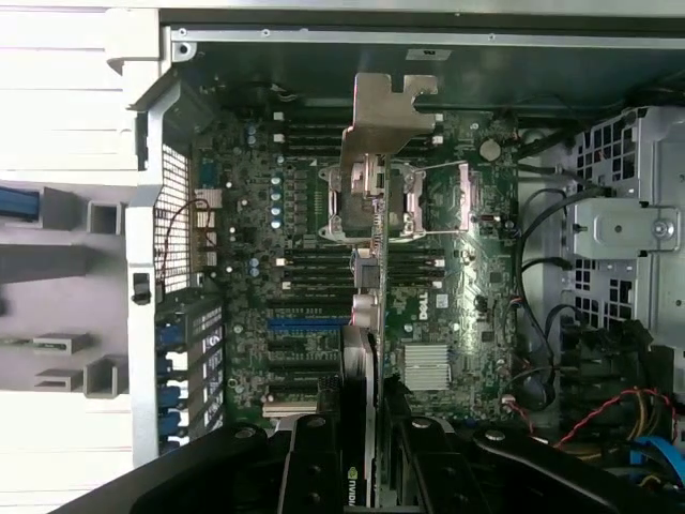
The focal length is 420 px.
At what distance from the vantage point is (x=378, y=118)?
0.117 meters

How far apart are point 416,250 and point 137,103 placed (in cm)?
26.2

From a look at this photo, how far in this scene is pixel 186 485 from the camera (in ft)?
0.267

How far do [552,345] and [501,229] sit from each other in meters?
0.123

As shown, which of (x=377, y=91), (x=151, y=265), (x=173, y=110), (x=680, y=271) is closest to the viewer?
(x=377, y=91)

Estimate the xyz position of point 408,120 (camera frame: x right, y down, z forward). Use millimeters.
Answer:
(19, -40, 118)

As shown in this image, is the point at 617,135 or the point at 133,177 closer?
the point at 617,135

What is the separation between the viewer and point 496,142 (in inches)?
15.89

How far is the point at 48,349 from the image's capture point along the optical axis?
1.277 feet

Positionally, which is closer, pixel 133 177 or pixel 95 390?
pixel 95 390

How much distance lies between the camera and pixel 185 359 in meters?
0.302

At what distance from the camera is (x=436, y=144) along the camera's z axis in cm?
39.1

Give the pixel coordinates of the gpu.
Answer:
[369,321]

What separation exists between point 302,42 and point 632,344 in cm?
33.2

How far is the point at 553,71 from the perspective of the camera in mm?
308

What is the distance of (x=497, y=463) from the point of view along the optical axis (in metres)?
0.093

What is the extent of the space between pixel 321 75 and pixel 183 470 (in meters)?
0.306

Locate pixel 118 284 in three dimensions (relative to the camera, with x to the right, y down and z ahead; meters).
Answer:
(-0.222, 0.022, 0.416)
